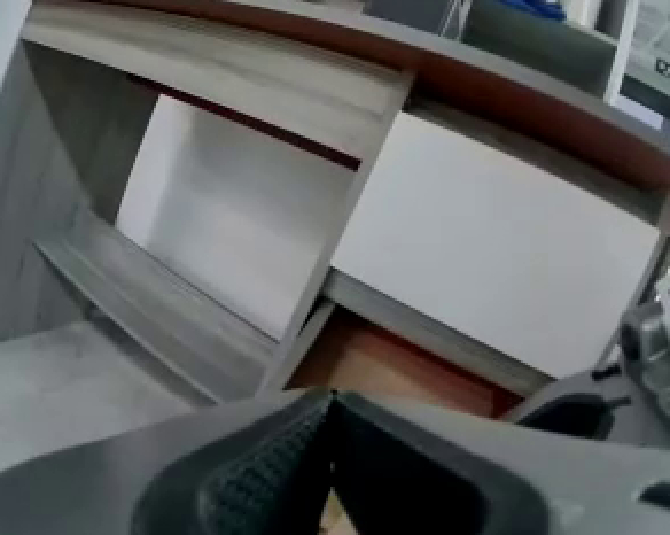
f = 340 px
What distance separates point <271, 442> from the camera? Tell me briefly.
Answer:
7.7 cm from the camera.
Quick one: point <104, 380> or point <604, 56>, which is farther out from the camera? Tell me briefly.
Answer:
Point <104, 380>, by depth.
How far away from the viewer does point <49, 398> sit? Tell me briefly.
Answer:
Somewhere near 56.6 cm.
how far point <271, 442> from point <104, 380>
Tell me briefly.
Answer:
That's roughly 82.6 cm.
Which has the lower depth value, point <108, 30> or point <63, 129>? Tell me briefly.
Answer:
Closer: point <108, 30>
